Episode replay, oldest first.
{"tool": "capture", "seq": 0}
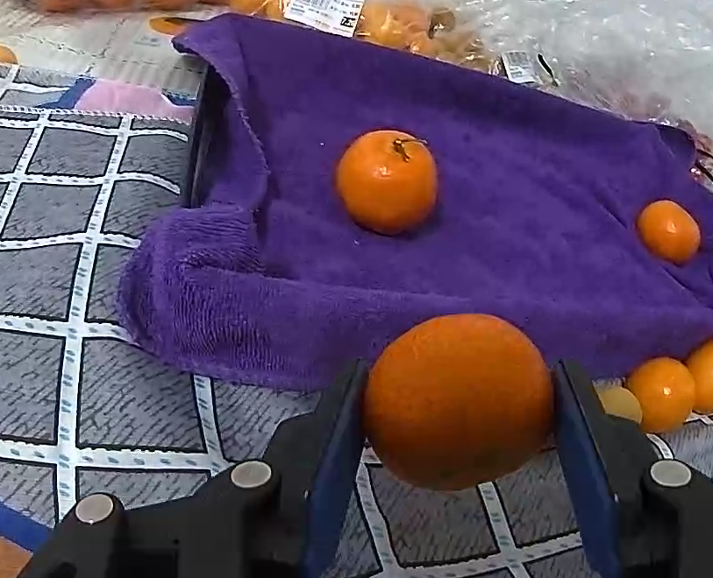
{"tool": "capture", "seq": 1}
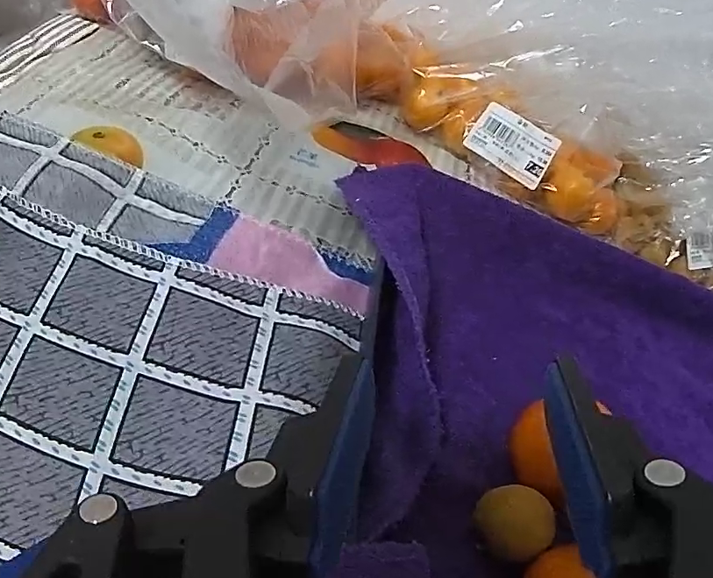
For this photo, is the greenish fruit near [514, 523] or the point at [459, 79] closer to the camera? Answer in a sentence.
That would be the greenish fruit near [514, 523].
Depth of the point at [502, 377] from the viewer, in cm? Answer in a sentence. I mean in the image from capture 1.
The point at [502, 377] sits about 22.4 cm away.
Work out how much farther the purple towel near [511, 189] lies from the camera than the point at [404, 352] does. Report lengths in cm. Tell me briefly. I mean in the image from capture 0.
About 18.2 cm.
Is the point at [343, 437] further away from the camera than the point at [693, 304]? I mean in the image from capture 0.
No.
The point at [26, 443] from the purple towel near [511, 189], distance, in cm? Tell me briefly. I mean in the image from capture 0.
About 26.4 cm, straight-line.
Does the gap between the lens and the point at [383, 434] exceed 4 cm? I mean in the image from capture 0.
Yes.
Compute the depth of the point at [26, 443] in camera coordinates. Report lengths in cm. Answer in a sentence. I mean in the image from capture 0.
I'd estimate 12.0 cm.
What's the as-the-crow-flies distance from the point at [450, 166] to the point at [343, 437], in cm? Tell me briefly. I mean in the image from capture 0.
Roughly 22.1 cm.
